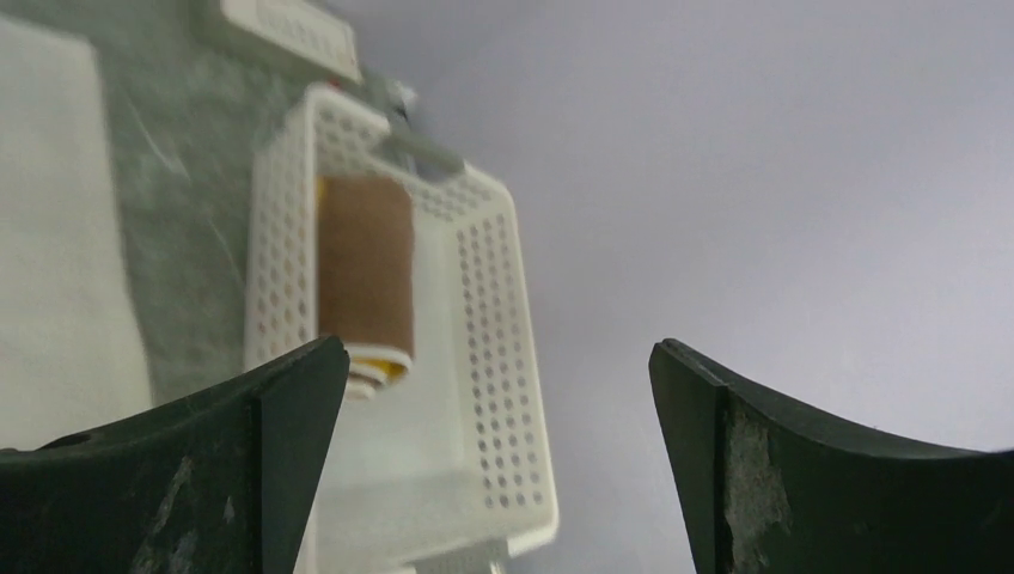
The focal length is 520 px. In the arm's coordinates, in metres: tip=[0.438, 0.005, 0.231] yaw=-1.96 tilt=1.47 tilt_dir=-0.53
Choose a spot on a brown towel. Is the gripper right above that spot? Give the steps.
Brown towel: pixel (364, 203)
Spot straight below the gripper: (170, 455)
Gap right in the picture ≈ 0.044 m
Gap up in the picture ≈ 0.163 m
Picture right, in the arm's axes = (cos(yaw), sin(yaw)) = (cos(-1.96), sin(-1.96)) = (-0.379, -0.925)
Picture up, in the arm's axes = (-sin(yaw), cos(yaw)) = (0.925, -0.379)
Move = gap right × picture right + gap up × picture up = 0.044 × (-0.379, -0.925) + 0.163 × (0.925, -0.379) = (0.134, -0.102) m
New position = tip + move = (0.438, 0.005) + (0.134, -0.102) = (0.572, -0.097) m
Distance to move = √(0.134² + (-0.102)²) = 0.168 m
Lined up (within 0.02 m)? 0.168 ≥ 0.02, so no
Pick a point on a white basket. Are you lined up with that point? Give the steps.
White basket: pixel (434, 502)
Spot straight below the gripper: (170, 455)
Gap right in the picture ≈ 0.192 m
Gap up in the picture ≈ -0.002 m
Picture right, in the arm's axes = (cos(yaw), sin(yaw)) = (cos(-1.96), sin(-1.96)) = (-0.379, -0.925)
Picture up, in the arm's axes = (-sin(yaw), cos(yaw)) = (0.925, -0.379)
Move = gap right × picture right + gap up × picture up = 0.192 × (-0.379, -0.925) + (-0.002) × (0.925, -0.379) = (-0.075, -0.177) m
New position = tip + move = (0.438, 0.005) + (-0.075, -0.177) = (0.363, -0.172) m
Distance to move = √((-0.075)² + (-0.177)²) = 0.192 m
Lined up (within 0.02 m)? 0.192 ≥ 0.02, so no
